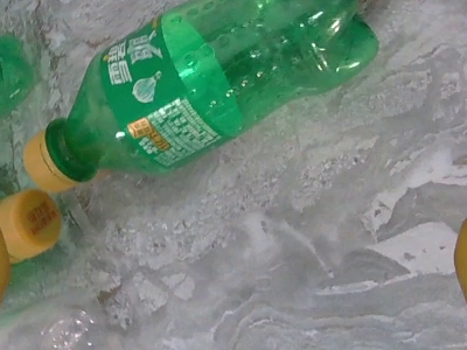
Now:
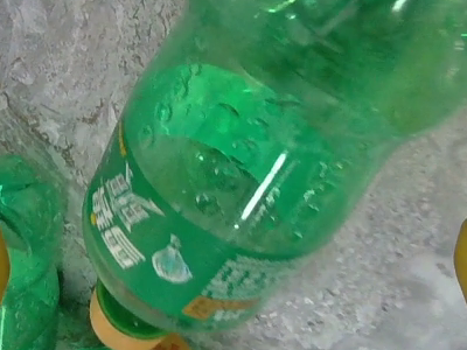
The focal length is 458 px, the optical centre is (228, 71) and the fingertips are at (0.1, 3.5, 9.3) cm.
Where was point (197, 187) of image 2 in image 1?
[190, 48]
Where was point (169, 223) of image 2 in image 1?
[162, 63]
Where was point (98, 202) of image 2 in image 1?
[116, 49]
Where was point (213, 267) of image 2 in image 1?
[167, 99]
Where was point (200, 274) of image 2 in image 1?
[157, 101]
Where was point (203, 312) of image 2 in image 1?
[138, 133]
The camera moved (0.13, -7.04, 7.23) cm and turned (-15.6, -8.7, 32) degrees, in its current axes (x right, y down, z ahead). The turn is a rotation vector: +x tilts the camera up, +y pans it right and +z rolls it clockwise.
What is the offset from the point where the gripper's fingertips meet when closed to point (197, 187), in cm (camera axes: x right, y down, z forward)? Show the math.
Match in image 1: (190, 48)
Lens distortion: small
Corrected for the turn = (190, 48) rotated by (15.6, 8.7, -32) degrees = (214, -69)
Disparity in y = -69 − 187 = -256 px
Pixels from centre = -69 − 71 = -140 px
Depth = (focal length × move down − pixels from centre × move ahead) ÷ disparity = (458 × (-7.04) − (-140) × 7.23) ÷ (-256) = (-3224.32 − (-1012.2)) ÷ (-256) = -2212.12 ÷ (-256) = 8.6 cm
Right of the camera = (x − centre x) × depth ÷ focal length = (197 − 228) × 8.6 ÷ 458 = -0.6 cm
Down from the camera = (y − centre y) × depth ÷ focal length = (187 − 71) × 8.6 ÷ 458 = 2.2 cm
Offset = (right, down, depth) − fingertips = (-0.6, 2.2, 8.6) − (0.1, 3.5, 9.3) = (-0.7, -1.3, -0.7) cm
Between the fingers? maybe
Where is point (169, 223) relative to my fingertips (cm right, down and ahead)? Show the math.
Match in image 1: (162, 63)
Lens distortion: small
Corrected for the turn = (162, 63) rotated by (15.6, 8.7, -32) degrees = (199, -40)
Disparity in y = -40 − 223 = -263 px
Pixels from centre = -40 − 71 = -111 px
Depth = (focal length × move down − pixels from centre × move ahead) ÷ disparity = (458 × (-7.04) − (-111) × 7.23) ÷ (-263) = (-3224.32 − (-802.53)) ÷ (-263) = -2421.79 ÷ (-263) = 9.2 cm
Right of the camera = (x − centre x) × depth ÷ focal length = (169 − 228) × 9.2 ÷ 458 = -1.2 cm
Down from the camera = (y − centre y) × depth ÷ focal length = (223 − 71) × 9.2 ÷ 458 = 3.1 cm
Offset = (right, down, depth) − fingertips = (-1.2, 3.1, 9.2) − (0.1, 3.5, 9.3) = (-1.3, -0.4, -0.1) cm
Between the fingers? yes
